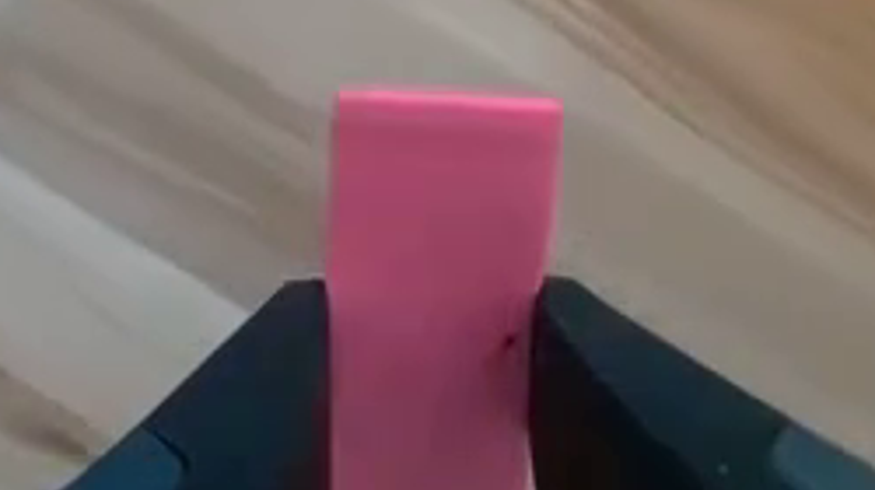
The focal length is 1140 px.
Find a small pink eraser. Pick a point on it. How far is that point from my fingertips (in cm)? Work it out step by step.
Where the fingertips would meet: pixel (441, 330), depth ≈ 10.9 cm
Small pink eraser: pixel (446, 155), depth ≈ 9.7 cm
Forward = object depth - fingertip depth = 9.7 - 10.9 = -1.2 cm
Right of the fingertips ≈ -0.1 cm
Down from the fingertips ≈ -1.7 cm
Straight-line distance = √(forward² + right² + down²) = √((-1.2)² + (-0.1)² + (-1.7)²) = 2.1 cm
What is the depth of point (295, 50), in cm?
29.6
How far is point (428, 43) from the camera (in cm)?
29.8
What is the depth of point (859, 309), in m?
0.294
